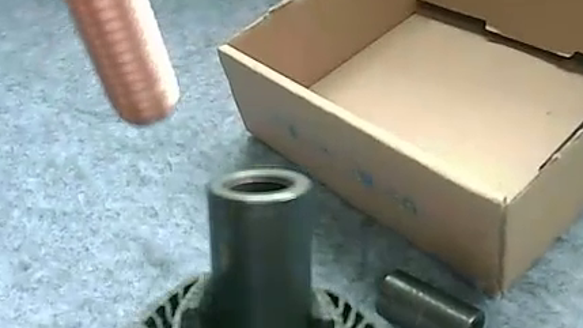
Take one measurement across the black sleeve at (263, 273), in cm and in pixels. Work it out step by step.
True size: about 1.8 cm
Endpoints: (211, 273), (310, 273)
Size in pixels = 310 - 211 = 99 px
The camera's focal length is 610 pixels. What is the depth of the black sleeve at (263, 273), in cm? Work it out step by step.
Depth = focal length * true size / size in pixels = 610 * 1.8 / 99 = 11.1 cm
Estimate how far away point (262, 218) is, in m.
0.106
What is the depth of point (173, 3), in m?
0.438
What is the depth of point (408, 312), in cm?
21.0
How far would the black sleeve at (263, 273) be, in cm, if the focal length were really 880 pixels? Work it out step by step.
Depth = focal length * true size / size in pixels = 880 * 1.8 / 99 = 16.0 cm
